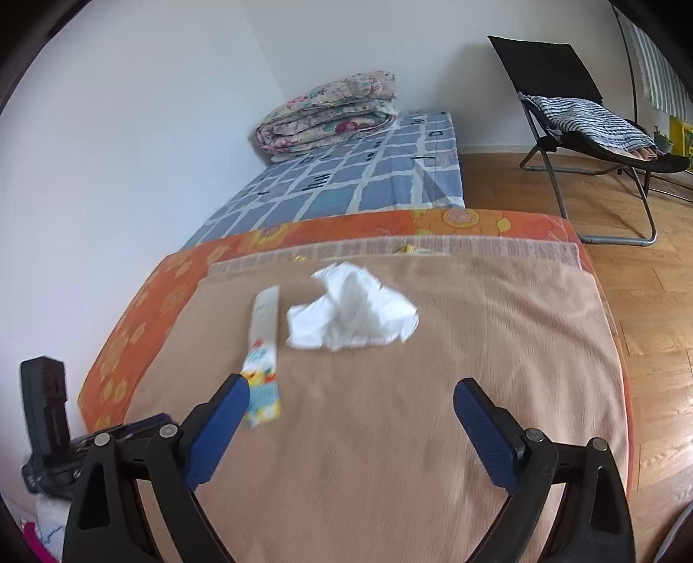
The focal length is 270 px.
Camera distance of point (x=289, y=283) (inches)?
Relative to the camera, point (x=289, y=283) sits at a depth of 15.0 inches.
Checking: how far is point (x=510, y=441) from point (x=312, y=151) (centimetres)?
The 3D distance between point (x=510, y=441) and point (x=312, y=151) comes to 139.2 centimetres.
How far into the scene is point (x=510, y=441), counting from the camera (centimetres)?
Point (x=510, y=441) sits 6.2 centimetres from the camera.
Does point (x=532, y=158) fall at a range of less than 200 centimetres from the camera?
Yes.
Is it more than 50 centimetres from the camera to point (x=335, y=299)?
No.
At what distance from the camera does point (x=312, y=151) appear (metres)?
Measured from the camera, point (x=312, y=151) is 1.181 metres away.
